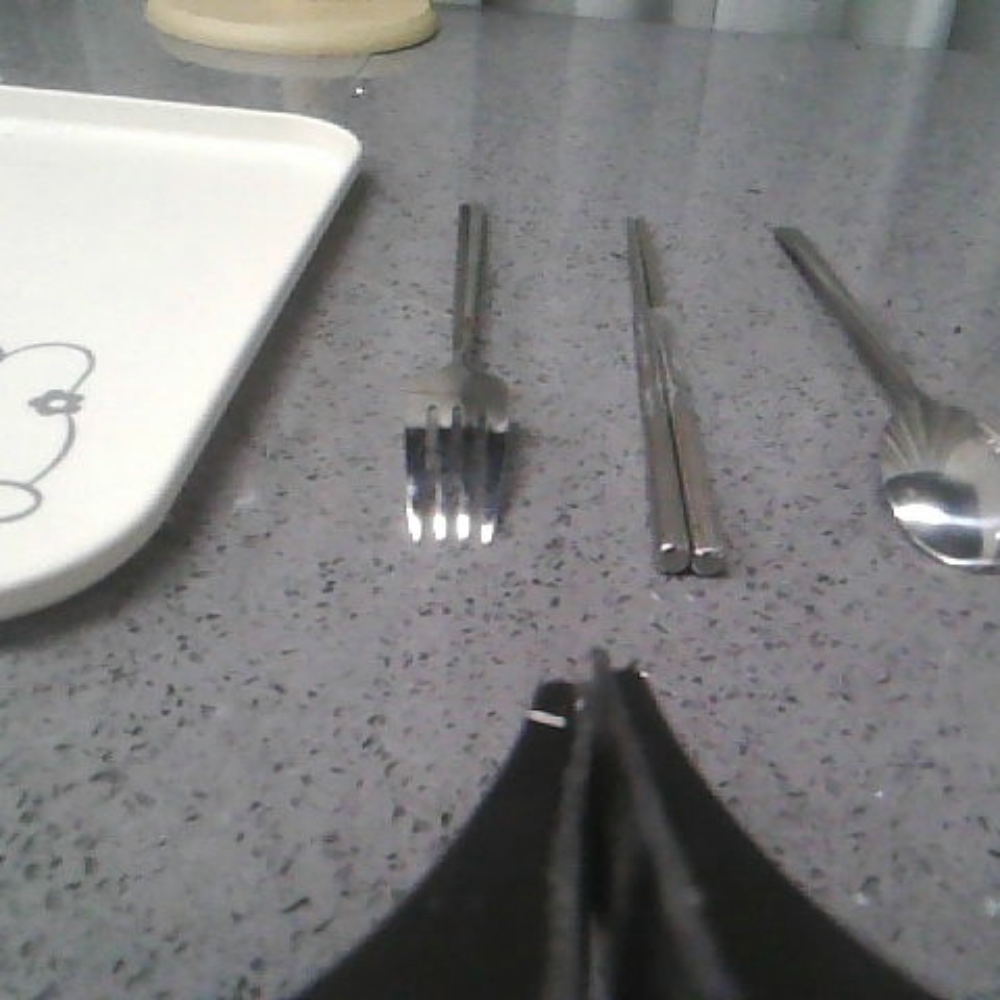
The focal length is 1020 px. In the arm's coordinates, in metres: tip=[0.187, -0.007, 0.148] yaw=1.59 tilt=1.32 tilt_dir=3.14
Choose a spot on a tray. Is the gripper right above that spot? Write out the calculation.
Tray: at (113, 244)
Spot straight below the gripper: (587, 974)
Offset right in the picture ≈ -0.141 m
Offset up in the picture ≈ 0.219 m
Picture right, in the arm's axes = (cos(yaw), sin(yaw)) = (cos(1.59), sin(1.59)) = (-0.019, 1.000)
Picture up, in the arm's axes = (-sin(yaw), cos(yaw)) = (-1.000, -0.019)
Move = offset right × picture right + offset up × picture up = -0.141 × (-0.019, 1.000) + 0.219 × (-1.000, -0.019) = (-0.216, -0.145) m
Target = tip + move = (0.187, -0.007) + (-0.216, -0.145) = (-0.029, -0.152) m
Length of the move = √((-0.216)² + (-0.145)²) = 0.260 m
Lined up (within 0.02 m)? 0.260 ≥ 0.02, so no
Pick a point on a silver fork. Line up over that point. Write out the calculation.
Silver fork: at (455, 407)
Spot straight below the gripper: (587, 974)
Offset right in the picture ≈ -0.030 m
Offset up in the picture ≈ 0.128 m
Picture right, in the arm's axes = (cos(yaw), sin(yaw)) = (cos(1.59), sin(1.59)) = (-0.019, 1.000)
Picture up, in the arm's axes = (-sin(yaw), cos(yaw)) = (-1.000, -0.019)
Move = offset right × picture right + offset up × picture up = -0.030 × (-0.019, 1.000) + 0.128 × (-1.000, -0.019) = (-0.127, -0.032) m
Target = tip + move = (0.187, -0.007) + (-0.127, -0.032) = (0.060, -0.039) m
Length of the move = √((-0.127)² + (-0.032)²) = 0.131 m
Already lined up (within 0.02 m)? 0.131 ≥ 0.02, so no
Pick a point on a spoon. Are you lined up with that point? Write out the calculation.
Spoon: at (961, 490)
Spot straight below the gripper: (587, 974)
Offset right in the picture ≈ 0.087 m
Offset up in the picture ≈ 0.115 m
Picture right, in the arm's axes = (cos(yaw), sin(yaw)) = (cos(1.59), sin(1.59)) = (-0.019, 1.000)
Picture up, in the arm's axes = (-sin(yaw), cos(yaw)) = (-1.000, -0.019)
Move = offset right × picture right + offset up × picture up = 0.087 × (-0.019, 1.000) + 0.115 × (-1.000, -0.019) = (-0.117, 0.085) m
Target = tip + move = (0.187, -0.007) + (-0.117, 0.085) = (0.070, 0.078) m
Length of the move = √((-0.117)² + 0.085²) = 0.145 m
Lined up (within 0.02 m)? 0.145 ≥ 0.02, so no
